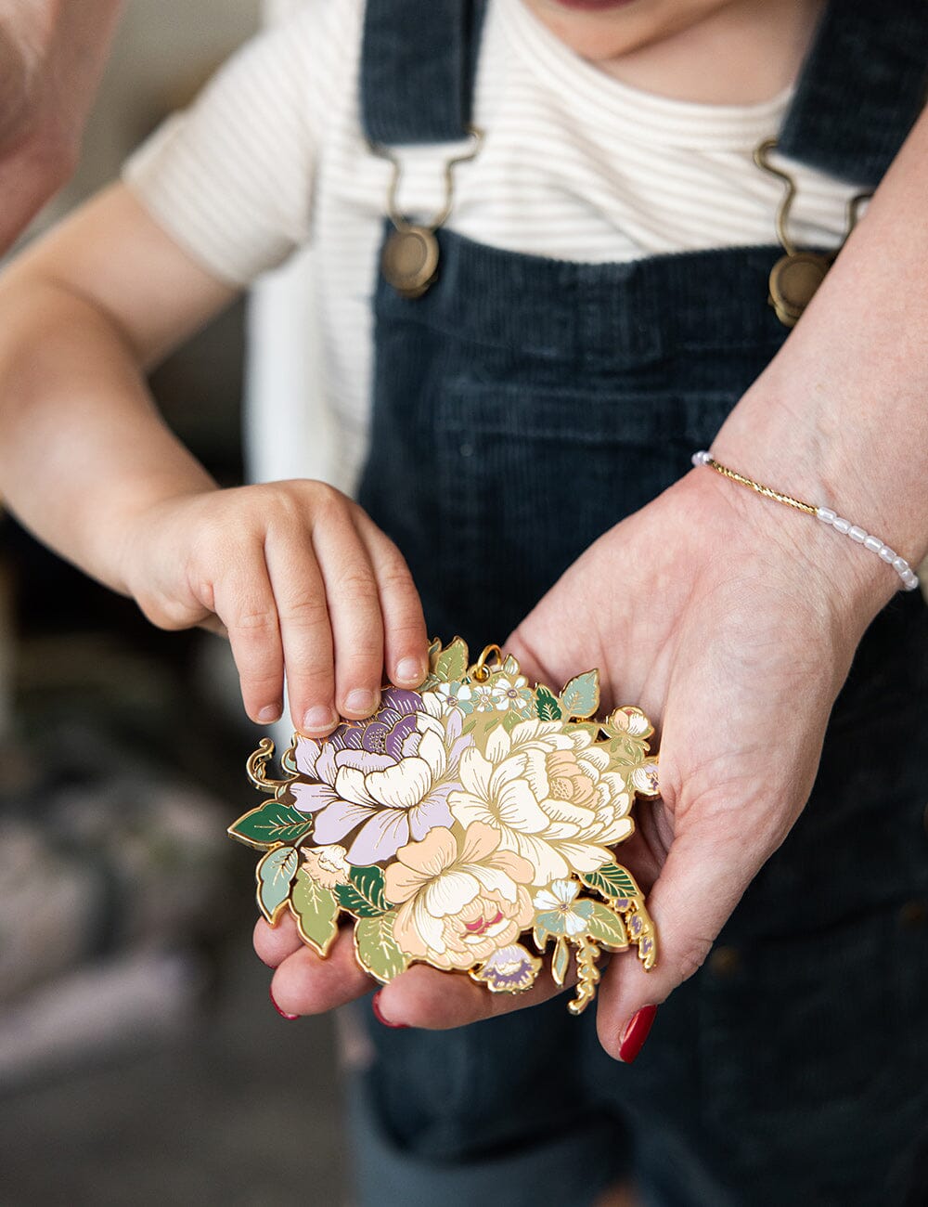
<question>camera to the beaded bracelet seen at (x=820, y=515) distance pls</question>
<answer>Around 418 millimeters.</answer>
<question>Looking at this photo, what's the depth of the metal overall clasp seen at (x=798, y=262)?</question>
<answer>Around 458 millimeters.</answer>
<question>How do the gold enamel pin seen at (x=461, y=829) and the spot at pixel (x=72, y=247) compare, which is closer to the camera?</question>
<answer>The gold enamel pin seen at (x=461, y=829).</answer>
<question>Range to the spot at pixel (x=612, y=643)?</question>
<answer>Around 440 millimeters.</answer>
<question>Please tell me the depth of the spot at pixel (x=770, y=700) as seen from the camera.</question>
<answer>Around 404 millimeters.</answer>
